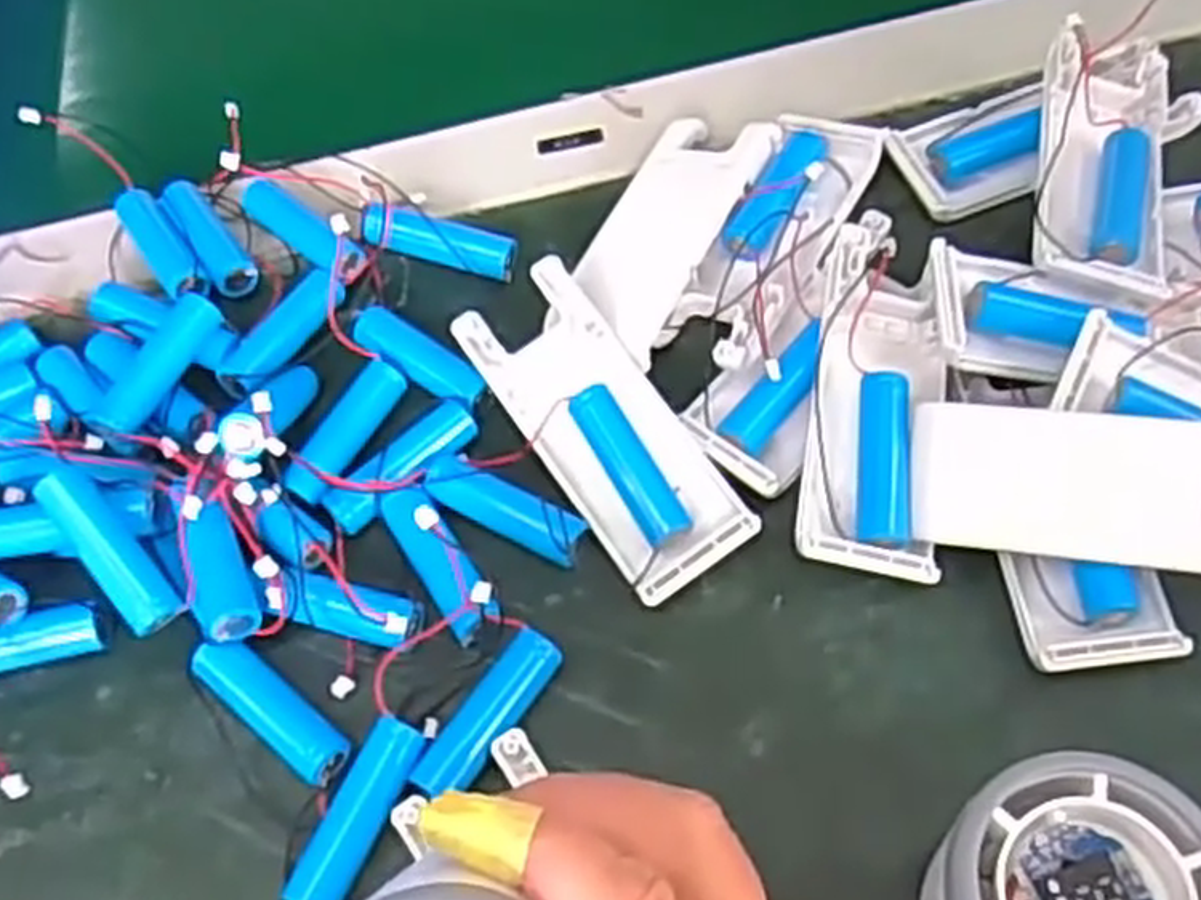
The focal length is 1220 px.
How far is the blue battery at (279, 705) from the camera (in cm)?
32.6
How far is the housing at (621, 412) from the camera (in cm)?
35.8
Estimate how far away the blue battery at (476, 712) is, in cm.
32.3
